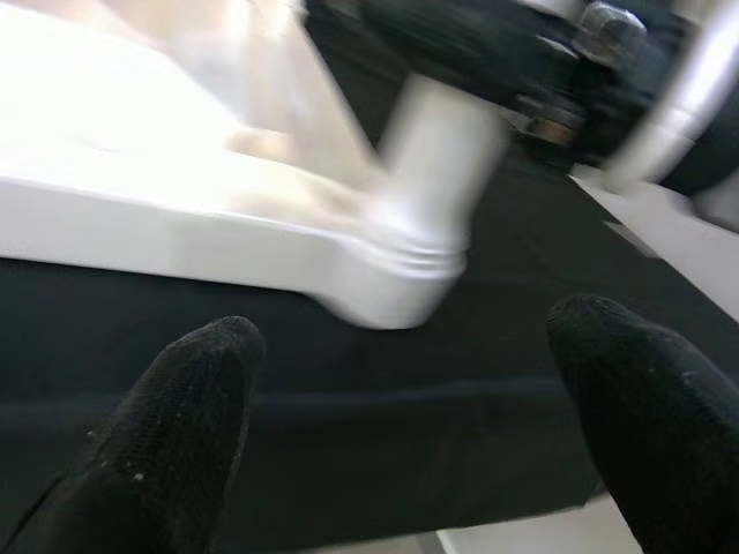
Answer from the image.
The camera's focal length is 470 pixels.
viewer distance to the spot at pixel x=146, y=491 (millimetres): 57
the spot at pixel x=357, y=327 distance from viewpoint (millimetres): 247
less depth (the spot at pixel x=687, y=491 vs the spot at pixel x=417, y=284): spot at pixel x=687, y=491
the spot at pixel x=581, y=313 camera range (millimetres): 90
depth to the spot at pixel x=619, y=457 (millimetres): 73
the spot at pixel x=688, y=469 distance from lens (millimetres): 61
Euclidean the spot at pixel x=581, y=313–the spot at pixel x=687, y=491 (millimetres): 36
